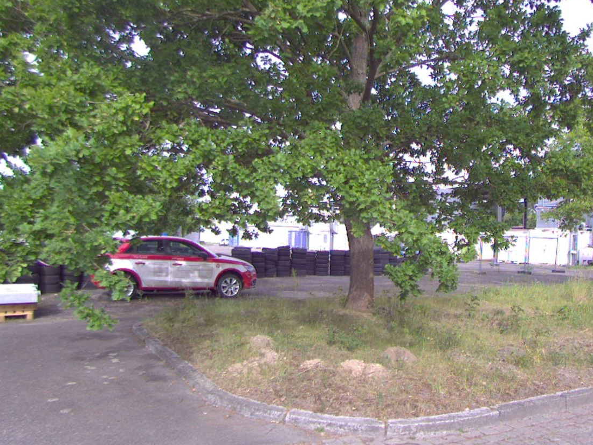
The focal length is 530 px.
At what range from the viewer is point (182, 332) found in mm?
7393

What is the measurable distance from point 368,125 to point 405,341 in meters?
2.59

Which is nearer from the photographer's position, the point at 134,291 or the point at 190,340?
the point at 190,340

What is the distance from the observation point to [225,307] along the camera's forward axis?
356 inches

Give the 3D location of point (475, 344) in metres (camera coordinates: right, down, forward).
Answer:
(2.17, 1.43, 6.23)

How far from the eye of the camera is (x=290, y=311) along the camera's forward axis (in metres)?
8.19

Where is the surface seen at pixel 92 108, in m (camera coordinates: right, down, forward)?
(-1.60, -0.86, 4.40)

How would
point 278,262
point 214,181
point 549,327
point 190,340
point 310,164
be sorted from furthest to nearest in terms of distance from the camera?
point 278,262 → point 549,327 → point 190,340 → point 214,181 → point 310,164

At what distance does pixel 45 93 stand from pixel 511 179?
24.1 feet

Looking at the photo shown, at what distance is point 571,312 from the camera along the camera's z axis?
29.1 feet

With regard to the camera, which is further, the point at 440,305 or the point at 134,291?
the point at 134,291

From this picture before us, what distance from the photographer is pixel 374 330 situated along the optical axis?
22.9 ft

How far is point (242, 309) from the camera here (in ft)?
28.7

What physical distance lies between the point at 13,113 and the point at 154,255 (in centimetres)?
762

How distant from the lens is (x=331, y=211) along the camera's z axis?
17.4 ft

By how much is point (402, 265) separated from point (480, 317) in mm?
3332

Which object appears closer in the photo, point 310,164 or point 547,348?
point 310,164

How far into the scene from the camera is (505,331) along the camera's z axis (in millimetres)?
7360

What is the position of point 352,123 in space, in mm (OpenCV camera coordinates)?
(620, -1031, 5785)

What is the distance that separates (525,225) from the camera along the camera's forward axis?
4517cm

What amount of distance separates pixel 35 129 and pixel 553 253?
4294 centimetres

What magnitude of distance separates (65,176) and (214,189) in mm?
1202

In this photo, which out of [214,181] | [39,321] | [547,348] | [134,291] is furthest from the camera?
[134,291]
